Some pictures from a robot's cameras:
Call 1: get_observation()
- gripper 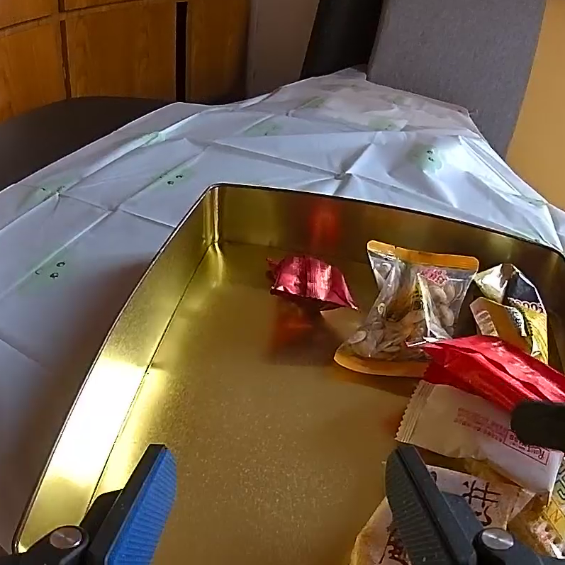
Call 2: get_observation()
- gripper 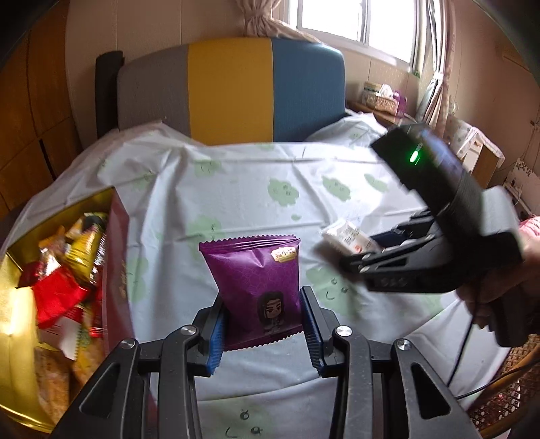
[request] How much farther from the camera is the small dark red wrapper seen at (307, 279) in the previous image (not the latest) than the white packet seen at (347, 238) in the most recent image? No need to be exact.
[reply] 54mm
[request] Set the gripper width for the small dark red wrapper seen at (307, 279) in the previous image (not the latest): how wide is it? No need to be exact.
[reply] roughly 48mm
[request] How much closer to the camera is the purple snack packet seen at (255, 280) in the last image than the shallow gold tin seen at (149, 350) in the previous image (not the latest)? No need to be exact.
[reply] 151mm
